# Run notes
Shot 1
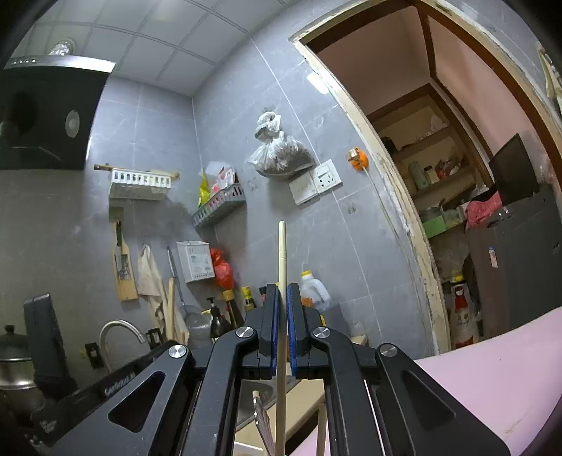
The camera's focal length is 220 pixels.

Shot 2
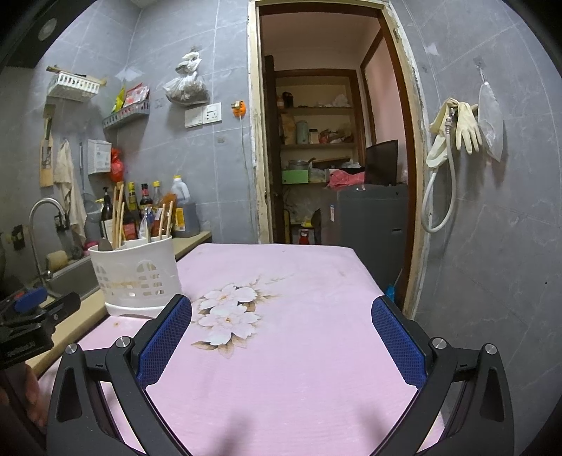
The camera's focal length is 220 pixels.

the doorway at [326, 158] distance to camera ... 2005mm
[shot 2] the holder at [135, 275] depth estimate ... 283mm
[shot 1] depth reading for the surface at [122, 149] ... 732mm
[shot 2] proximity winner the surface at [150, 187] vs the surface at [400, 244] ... the surface at [150, 187]
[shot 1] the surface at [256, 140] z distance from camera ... 832mm
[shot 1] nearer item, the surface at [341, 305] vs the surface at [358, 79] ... the surface at [341, 305]
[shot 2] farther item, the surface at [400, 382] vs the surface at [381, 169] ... the surface at [381, 169]
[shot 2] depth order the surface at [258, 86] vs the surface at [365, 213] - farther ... the surface at [365, 213]
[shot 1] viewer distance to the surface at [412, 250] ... 510mm
